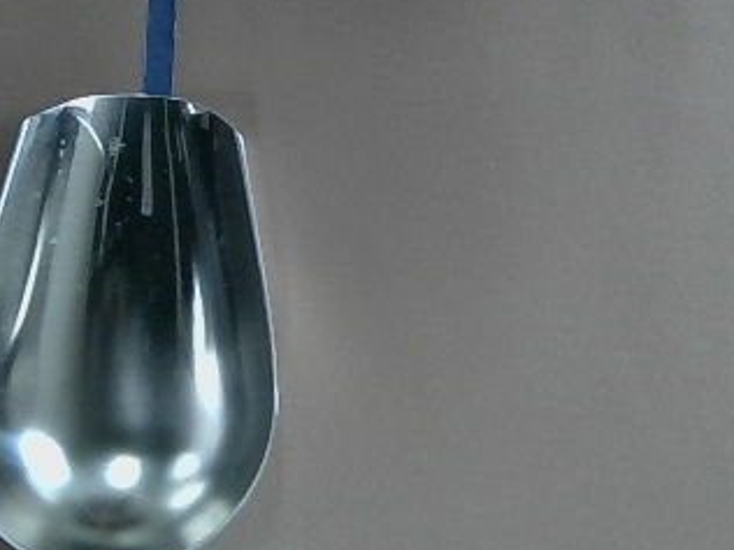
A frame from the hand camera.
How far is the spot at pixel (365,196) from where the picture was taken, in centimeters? 36.1 centimetres
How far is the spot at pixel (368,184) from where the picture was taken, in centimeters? 36.1 centimetres
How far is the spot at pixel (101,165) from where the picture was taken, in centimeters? 33.8 centimetres
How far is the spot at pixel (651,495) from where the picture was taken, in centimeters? 37.2 centimetres
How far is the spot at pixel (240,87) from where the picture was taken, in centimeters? 35.6 centimetres
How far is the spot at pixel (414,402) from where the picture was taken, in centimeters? 36.6 centimetres
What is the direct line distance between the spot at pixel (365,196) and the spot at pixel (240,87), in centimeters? 5.6 centimetres
